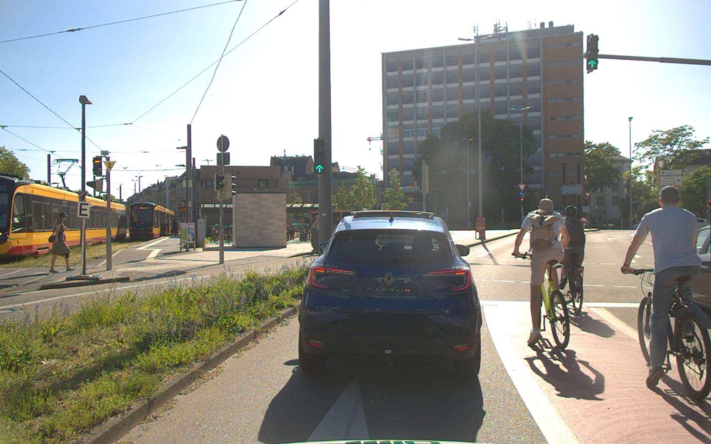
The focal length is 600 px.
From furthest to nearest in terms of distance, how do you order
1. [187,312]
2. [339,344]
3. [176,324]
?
[187,312] → [176,324] → [339,344]

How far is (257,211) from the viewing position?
32.2 m

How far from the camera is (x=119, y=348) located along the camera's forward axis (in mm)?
6195

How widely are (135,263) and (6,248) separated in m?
5.77

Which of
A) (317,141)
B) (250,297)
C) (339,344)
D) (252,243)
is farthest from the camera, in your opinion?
(252,243)

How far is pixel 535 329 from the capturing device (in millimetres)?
7433

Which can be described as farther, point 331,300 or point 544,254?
point 544,254

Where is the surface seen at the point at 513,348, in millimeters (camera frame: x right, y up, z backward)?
(1824, -1491, -7167)

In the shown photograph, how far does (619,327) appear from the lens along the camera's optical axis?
342 inches

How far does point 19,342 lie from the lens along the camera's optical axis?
6128 millimetres

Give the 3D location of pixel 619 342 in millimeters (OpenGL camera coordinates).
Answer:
(3291, -1505, -7625)

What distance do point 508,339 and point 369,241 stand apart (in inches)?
121

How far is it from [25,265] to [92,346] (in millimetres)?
19212

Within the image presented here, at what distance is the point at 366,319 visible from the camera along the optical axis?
552 cm

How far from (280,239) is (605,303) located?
23.3 metres

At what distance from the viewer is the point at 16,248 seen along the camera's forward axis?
79.4 ft

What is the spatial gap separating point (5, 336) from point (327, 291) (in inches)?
144

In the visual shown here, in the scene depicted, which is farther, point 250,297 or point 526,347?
point 250,297

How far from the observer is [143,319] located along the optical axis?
7682 millimetres

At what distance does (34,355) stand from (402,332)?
3.50 m

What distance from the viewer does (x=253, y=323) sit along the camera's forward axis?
7.89 m

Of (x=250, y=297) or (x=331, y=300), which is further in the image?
(x=250, y=297)

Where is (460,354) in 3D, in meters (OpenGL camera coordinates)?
(0.87, -1.13, -5.21)
